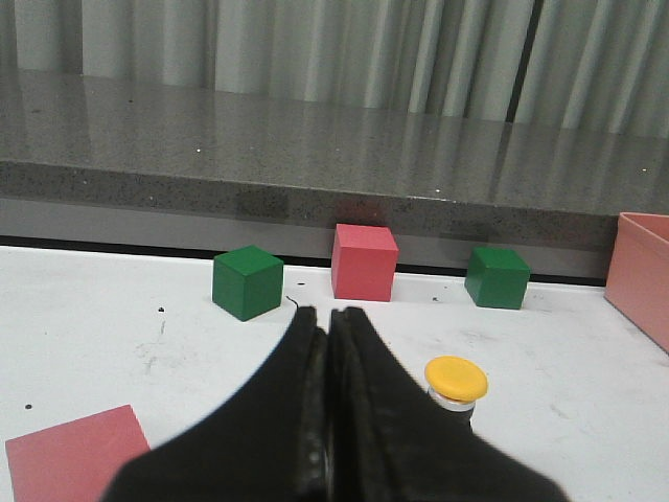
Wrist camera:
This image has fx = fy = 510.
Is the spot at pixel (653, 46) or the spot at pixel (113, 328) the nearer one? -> spot at pixel (113, 328)
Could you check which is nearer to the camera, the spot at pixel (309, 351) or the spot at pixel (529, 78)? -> spot at pixel (309, 351)
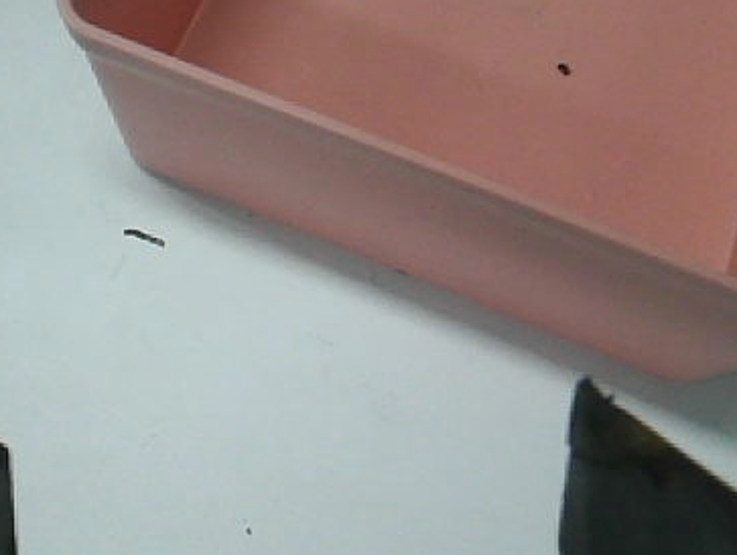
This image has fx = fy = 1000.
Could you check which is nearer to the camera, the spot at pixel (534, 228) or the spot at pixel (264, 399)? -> spot at pixel (534, 228)
